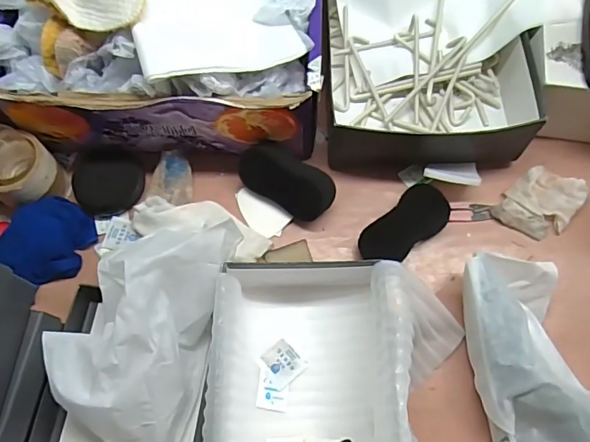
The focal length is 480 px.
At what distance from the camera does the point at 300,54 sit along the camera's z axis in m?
0.55

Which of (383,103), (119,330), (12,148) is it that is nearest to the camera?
(119,330)

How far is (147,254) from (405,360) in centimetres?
27.5

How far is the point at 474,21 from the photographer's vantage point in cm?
67.7

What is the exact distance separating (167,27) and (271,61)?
12.6 cm

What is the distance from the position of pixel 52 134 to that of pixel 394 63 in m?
0.48

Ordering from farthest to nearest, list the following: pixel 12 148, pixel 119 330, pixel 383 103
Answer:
pixel 383 103
pixel 12 148
pixel 119 330

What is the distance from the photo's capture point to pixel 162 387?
494mm

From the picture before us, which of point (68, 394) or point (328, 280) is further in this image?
point (328, 280)

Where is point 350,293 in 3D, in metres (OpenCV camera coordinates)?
(0.065, 0.085, 0.560)

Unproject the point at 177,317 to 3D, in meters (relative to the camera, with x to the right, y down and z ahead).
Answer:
(-0.131, 0.109, 0.531)

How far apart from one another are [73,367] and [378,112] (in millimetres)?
503

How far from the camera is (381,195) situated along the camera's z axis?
65.4 centimetres

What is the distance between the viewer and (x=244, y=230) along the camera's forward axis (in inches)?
24.12

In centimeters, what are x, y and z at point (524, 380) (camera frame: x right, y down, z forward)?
(23.3, 16.2, 48.9)

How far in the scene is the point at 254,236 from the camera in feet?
2.02

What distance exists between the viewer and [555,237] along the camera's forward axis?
0.62 m

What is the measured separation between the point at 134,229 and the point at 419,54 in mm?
463

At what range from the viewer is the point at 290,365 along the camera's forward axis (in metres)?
0.56

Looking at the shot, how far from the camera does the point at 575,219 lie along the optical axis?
0.61 meters

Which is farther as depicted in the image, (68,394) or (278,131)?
(278,131)

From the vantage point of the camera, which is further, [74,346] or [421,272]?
[421,272]

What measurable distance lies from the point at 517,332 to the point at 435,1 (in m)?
0.48
